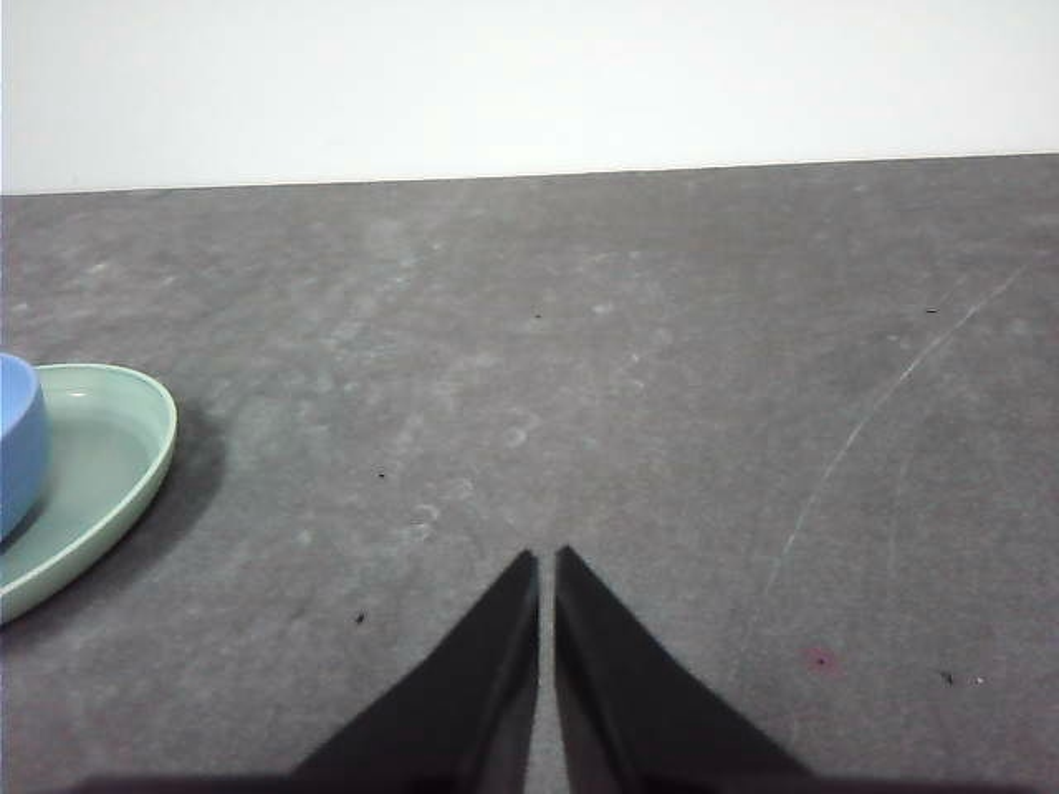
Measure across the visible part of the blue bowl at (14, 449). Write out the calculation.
Physical size: about 6.9 cm
Edge pixels: (23, 361), (23, 518)
Size in the image = 518 - 361 = 157 px
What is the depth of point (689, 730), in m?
0.072
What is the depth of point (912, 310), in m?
0.431
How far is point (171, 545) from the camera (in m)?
0.314
